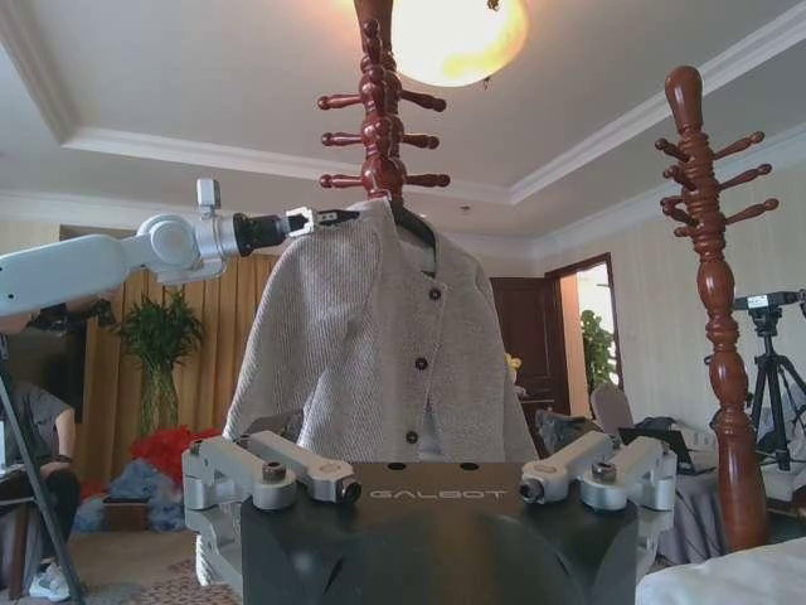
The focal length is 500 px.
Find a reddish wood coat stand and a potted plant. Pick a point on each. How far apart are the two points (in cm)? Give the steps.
Reddish wood coat stand: pixel (743, 498), depth ≈ 117.3 cm
Potted plant: pixel (160, 333), depth ≈ 420.4 cm
Gap in the image plane ≈ 286.9 cm
Depth gap = 420.4 − 117.3 = 303.1 cm
Distance = √(gap in the image plane² + depth gap²) = √(286.9² + 303.1²) = 417.4 cm
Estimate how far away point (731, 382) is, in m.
1.212
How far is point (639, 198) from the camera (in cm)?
438.0
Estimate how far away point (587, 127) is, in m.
3.362
